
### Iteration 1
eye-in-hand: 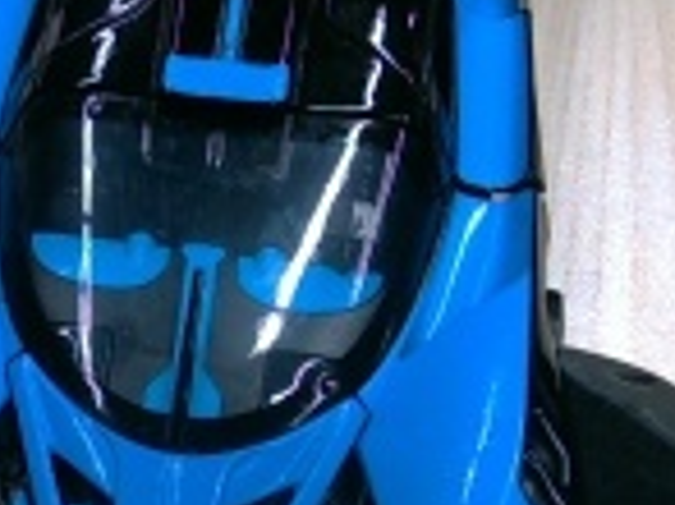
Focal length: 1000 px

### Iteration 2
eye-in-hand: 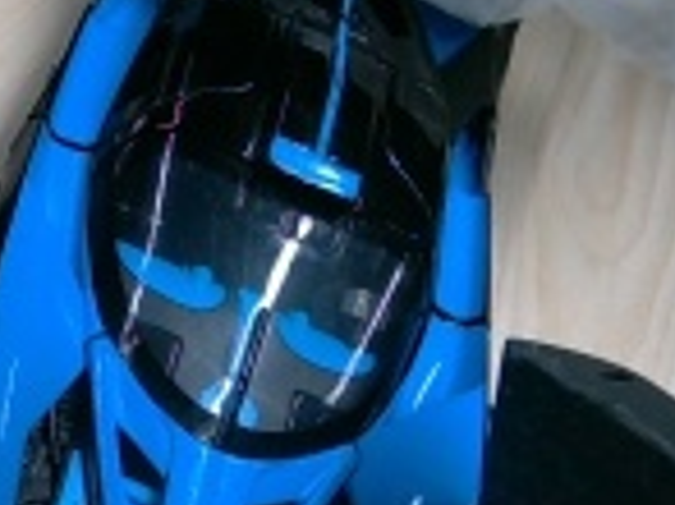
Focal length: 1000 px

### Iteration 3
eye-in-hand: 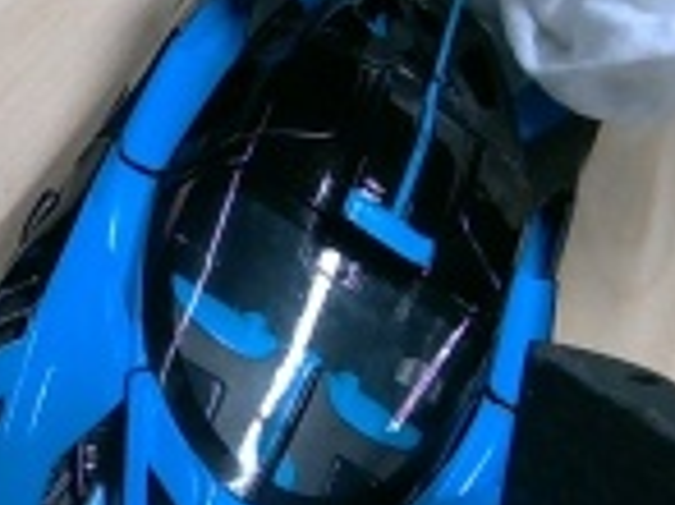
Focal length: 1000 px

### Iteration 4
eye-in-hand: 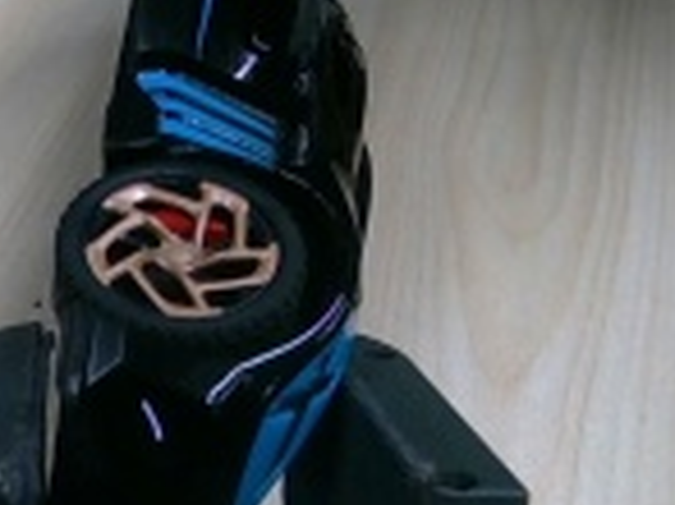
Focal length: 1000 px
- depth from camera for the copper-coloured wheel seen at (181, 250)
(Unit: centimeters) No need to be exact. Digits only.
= 8
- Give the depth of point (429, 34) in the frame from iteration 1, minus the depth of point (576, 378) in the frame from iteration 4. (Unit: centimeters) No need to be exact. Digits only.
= -8
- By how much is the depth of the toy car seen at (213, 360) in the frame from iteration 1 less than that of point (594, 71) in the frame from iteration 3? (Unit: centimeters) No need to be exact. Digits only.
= 6
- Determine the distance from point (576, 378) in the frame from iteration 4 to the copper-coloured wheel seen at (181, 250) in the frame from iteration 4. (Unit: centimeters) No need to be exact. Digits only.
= 11
